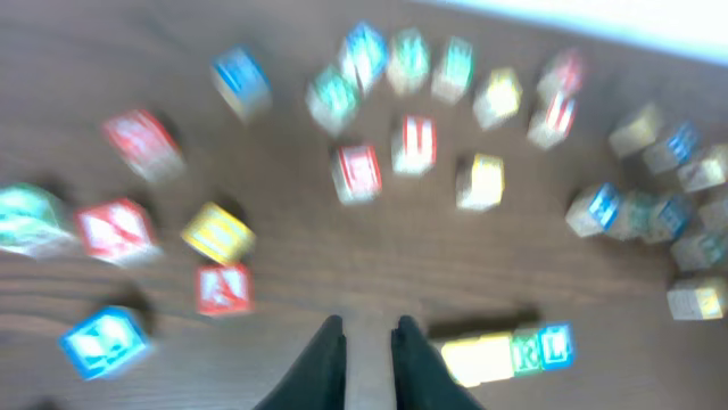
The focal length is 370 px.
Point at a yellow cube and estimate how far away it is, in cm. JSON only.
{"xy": [476, 357], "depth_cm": 28.3}
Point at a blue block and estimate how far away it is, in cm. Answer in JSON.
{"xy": [554, 335], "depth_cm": 30.8}
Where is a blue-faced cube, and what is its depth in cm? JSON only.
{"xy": [105, 343], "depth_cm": 21.4}
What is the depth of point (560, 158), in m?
0.410
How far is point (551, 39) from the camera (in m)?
0.464
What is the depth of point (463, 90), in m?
0.373
